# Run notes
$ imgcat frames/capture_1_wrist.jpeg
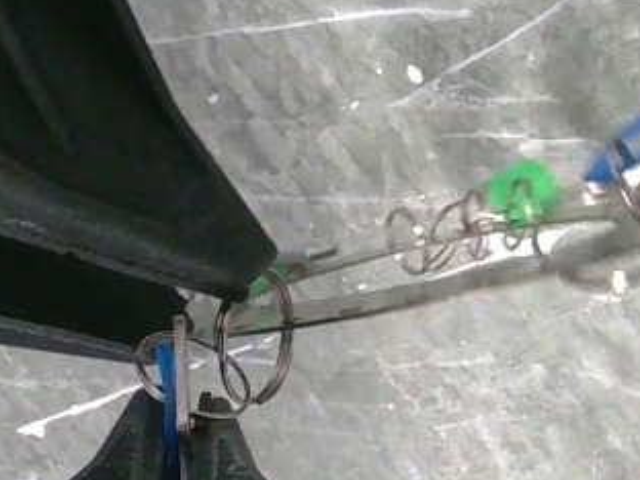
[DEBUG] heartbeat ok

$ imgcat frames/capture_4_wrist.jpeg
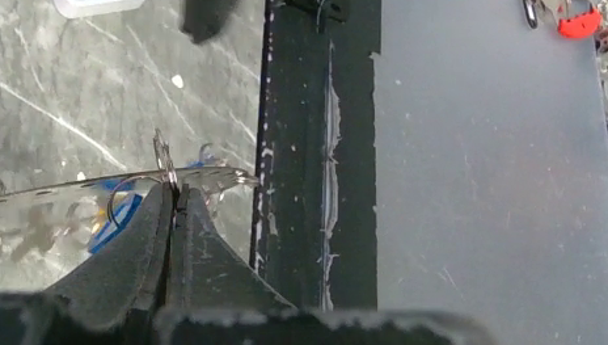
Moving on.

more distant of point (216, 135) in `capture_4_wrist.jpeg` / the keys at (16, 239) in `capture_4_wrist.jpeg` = point (216, 135) in `capture_4_wrist.jpeg`
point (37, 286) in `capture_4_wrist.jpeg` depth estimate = 328 millimeters
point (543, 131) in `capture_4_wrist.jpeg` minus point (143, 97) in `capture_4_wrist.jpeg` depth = 292 millimeters
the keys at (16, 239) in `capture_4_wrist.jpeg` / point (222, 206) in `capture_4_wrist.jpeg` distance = 148 millimeters
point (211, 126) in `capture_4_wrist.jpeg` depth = 425 millimeters
